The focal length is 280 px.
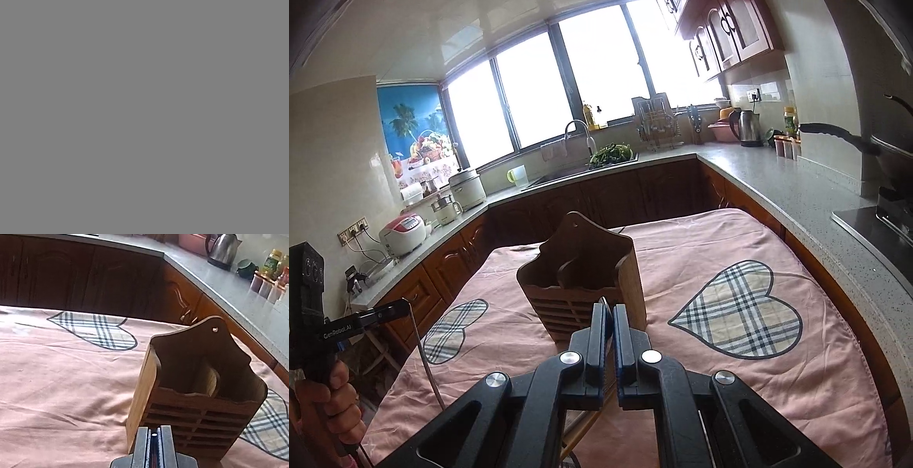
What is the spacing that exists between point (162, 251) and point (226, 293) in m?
0.536

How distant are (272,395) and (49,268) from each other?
116.2 cm

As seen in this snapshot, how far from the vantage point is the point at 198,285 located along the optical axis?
3.534 ft

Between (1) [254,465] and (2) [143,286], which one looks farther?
(2) [143,286]

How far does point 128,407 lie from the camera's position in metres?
0.419

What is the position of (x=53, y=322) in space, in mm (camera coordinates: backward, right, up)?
(-573, -196, 62)

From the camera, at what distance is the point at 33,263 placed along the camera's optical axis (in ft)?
4.053

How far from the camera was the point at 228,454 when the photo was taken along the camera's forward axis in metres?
0.391

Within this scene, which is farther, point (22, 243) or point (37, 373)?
point (22, 243)

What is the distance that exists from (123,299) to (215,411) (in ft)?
4.082

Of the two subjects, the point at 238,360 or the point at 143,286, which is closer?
the point at 238,360

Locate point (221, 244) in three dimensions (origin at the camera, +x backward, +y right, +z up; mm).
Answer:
(-1494, 446, 627)

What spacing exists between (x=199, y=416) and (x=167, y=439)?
220 millimetres

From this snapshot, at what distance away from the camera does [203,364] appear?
33.8 centimetres

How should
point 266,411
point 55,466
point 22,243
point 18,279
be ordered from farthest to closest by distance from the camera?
1. point 18,279
2. point 22,243
3. point 266,411
4. point 55,466

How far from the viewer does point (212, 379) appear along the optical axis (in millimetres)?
306

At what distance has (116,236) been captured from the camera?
4.705 feet

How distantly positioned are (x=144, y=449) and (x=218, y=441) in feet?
0.924

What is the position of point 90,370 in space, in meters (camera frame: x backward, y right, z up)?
(-0.464, -0.092, -0.033)

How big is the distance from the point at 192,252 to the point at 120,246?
0.605 meters

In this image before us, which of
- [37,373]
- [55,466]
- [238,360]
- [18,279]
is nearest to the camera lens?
[55,466]

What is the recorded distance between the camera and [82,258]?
4.276 ft

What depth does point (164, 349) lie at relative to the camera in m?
0.335
